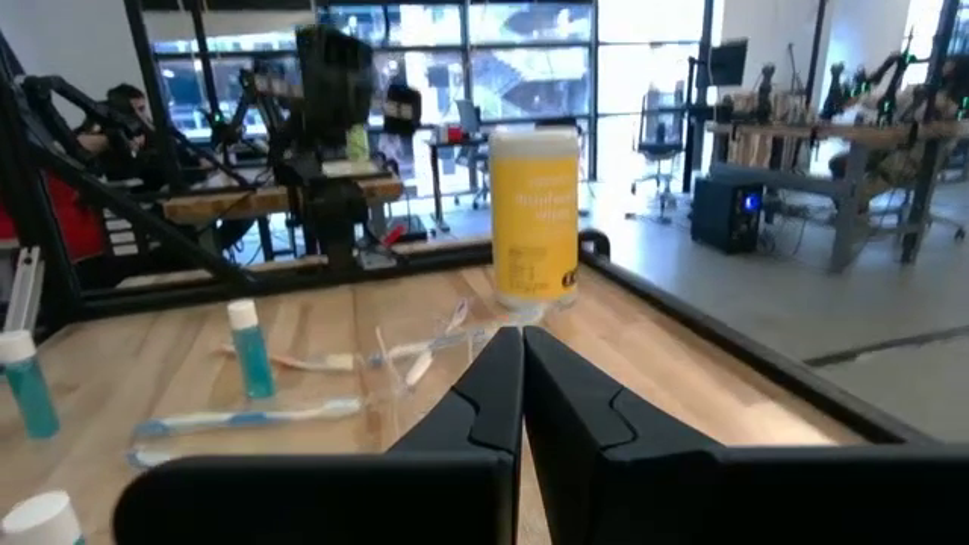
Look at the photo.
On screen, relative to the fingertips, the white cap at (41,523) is lower.
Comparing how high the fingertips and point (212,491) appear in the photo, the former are higher.
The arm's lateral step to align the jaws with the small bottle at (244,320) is 21.7 centimeters left.
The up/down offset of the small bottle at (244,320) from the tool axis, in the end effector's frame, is 13.6 centimeters down.
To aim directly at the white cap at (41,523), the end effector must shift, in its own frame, down.
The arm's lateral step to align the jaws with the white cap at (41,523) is 19.9 centimeters left.
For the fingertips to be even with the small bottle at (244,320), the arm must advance 28.6 centimeters.
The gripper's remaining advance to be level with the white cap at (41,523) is 6.2 centimeters.
